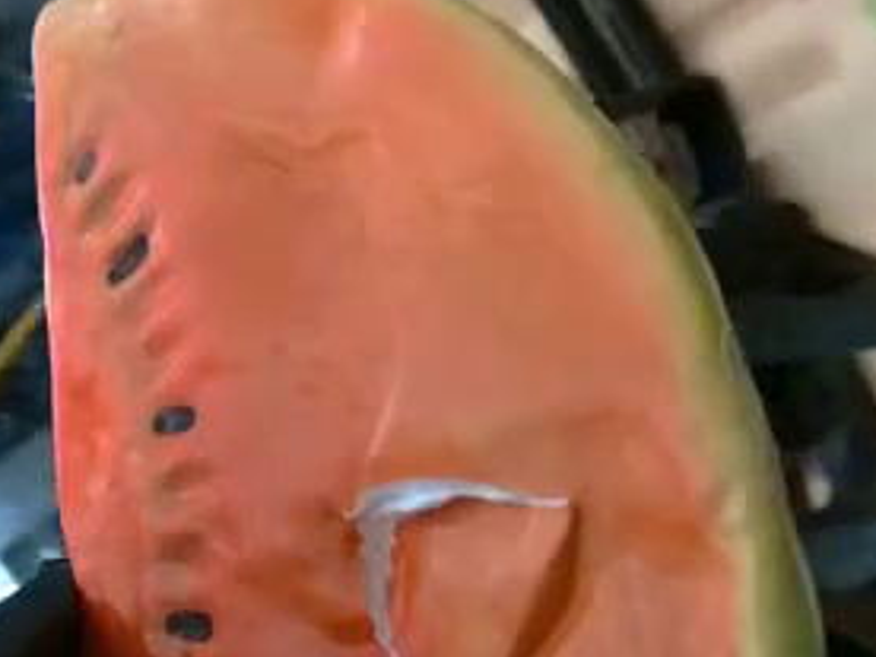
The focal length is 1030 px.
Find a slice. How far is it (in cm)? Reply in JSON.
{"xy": [404, 452], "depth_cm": 8.3}
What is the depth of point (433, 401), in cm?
8.2
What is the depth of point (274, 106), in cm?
9.2
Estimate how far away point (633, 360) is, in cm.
7.7
